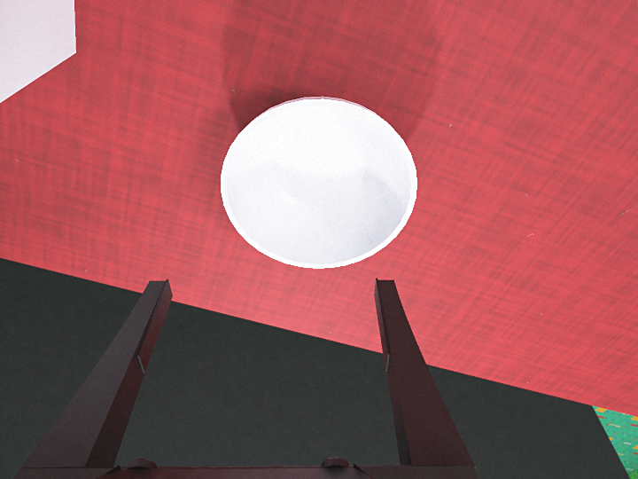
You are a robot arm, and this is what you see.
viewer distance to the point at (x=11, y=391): 52.6 cm
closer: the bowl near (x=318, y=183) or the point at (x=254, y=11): the point at (x=254, y=11)
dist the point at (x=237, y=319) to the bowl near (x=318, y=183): 50.9 cm
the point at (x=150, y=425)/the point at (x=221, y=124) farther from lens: the point at (x=150, y=425)
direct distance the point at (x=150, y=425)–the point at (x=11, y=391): 16.1 cm
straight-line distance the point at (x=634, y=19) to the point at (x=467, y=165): 9.8 cm
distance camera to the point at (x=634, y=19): 21.0 cm
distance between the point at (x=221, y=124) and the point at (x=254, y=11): 5.9 cm
